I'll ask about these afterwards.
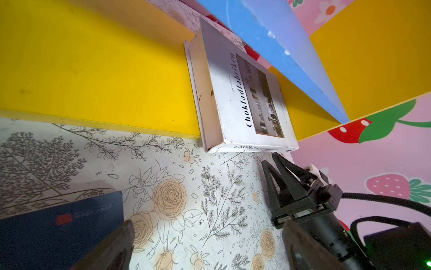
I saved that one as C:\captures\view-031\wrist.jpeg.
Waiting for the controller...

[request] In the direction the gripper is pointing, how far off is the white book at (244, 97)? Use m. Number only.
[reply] 0.183
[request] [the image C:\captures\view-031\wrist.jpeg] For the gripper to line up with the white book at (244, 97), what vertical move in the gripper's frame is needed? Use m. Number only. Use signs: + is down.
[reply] -0.038
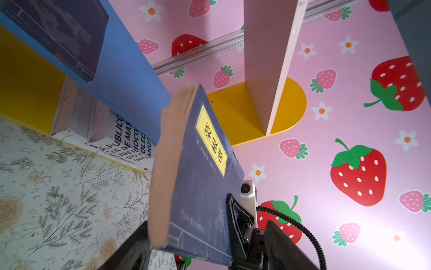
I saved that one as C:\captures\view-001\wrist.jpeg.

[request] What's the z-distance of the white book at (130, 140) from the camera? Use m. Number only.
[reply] 0.321
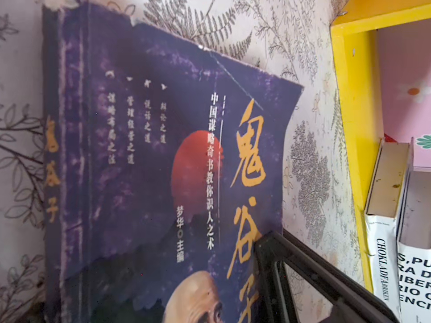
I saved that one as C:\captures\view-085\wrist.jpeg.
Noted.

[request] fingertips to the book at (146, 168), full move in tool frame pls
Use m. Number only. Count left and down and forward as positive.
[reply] [0.015, -0.033, 0.032]
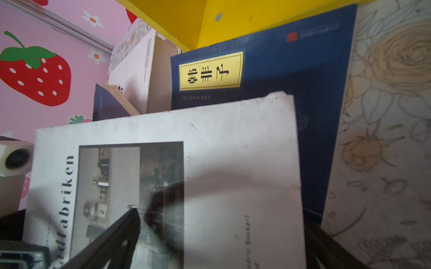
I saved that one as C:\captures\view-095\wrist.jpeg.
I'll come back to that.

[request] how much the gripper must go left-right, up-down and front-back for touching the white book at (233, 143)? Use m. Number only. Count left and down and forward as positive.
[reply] [-0.012, -0.043, 0.011]
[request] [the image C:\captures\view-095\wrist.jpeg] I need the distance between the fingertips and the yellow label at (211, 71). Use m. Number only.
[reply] 0.127
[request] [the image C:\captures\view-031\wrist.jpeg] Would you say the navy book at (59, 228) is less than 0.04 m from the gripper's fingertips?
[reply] Nope.
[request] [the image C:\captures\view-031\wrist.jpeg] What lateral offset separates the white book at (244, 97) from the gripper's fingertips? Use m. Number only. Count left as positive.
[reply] -0.060
